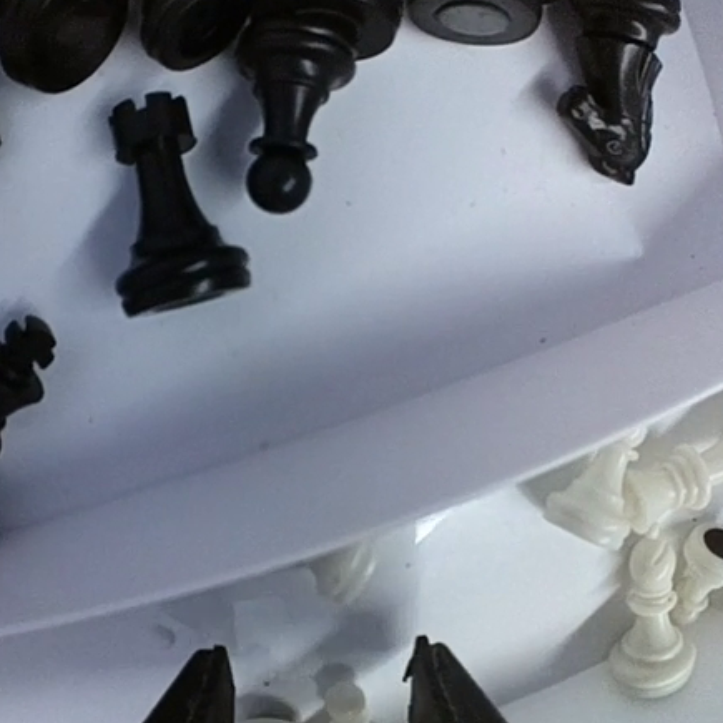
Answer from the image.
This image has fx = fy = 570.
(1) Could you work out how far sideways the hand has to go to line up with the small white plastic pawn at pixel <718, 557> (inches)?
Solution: right by 3.2
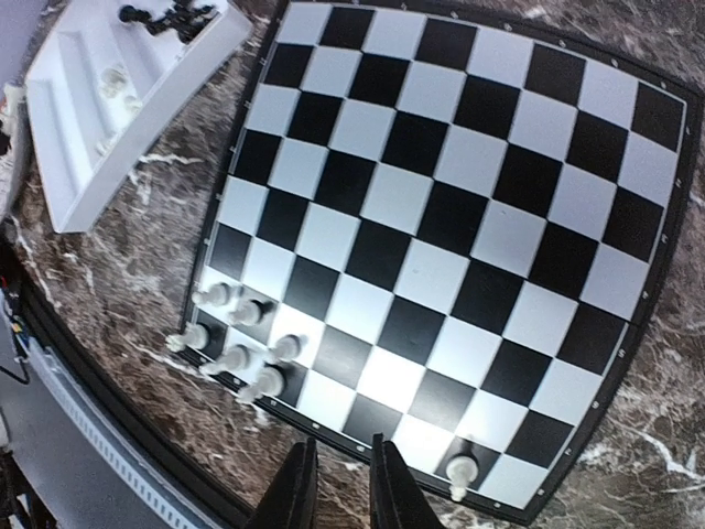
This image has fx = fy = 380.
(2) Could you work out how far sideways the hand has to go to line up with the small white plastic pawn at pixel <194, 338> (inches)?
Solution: left by 4.0
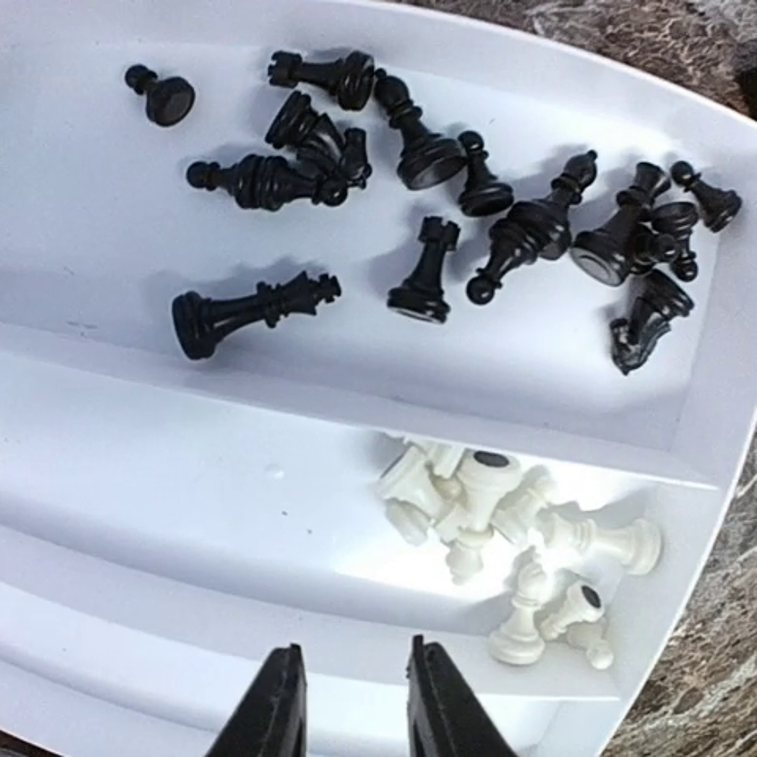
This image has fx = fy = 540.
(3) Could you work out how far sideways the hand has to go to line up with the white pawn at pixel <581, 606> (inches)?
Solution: right by 3.0
